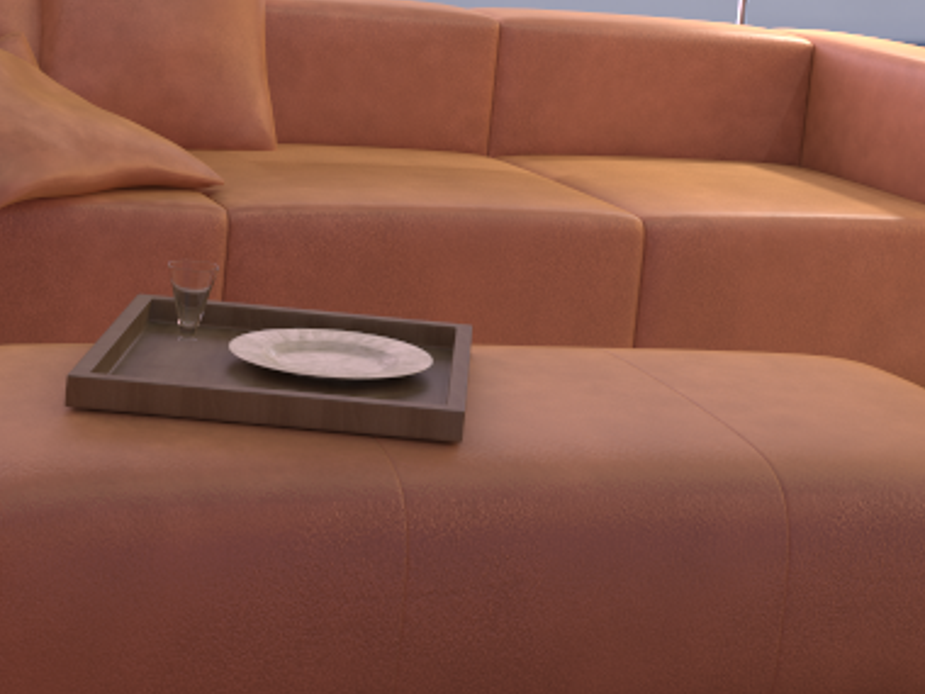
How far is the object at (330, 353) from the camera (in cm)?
255.2
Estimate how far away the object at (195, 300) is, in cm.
261.4
